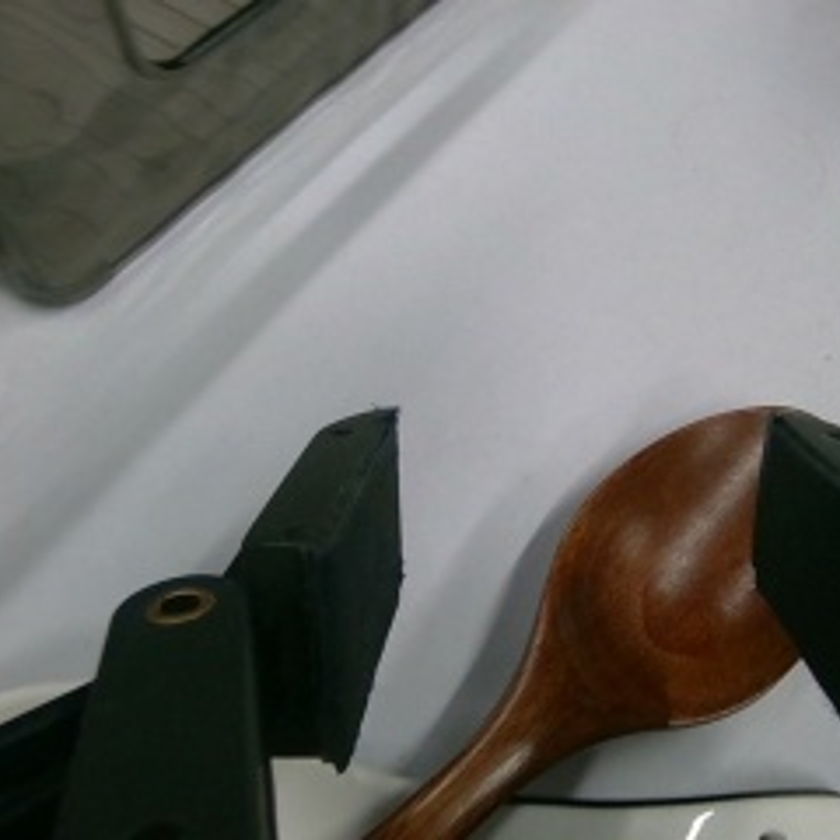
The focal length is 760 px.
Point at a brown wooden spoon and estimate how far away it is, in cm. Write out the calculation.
Position in the image: (659, 586)
Endpoints: (545, 602), (722, 716)
Size in the image = sqrt((722 - 545)**2 + (716 - 602)**2) = 211 px
Physical size ~ 2.9 cm
Depth = focal length * physical size / size in the image = 760 * 2.9 / 211 = 10.4 cm
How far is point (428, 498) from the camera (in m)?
0.136
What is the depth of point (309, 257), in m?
0.158
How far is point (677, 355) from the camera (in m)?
0.158
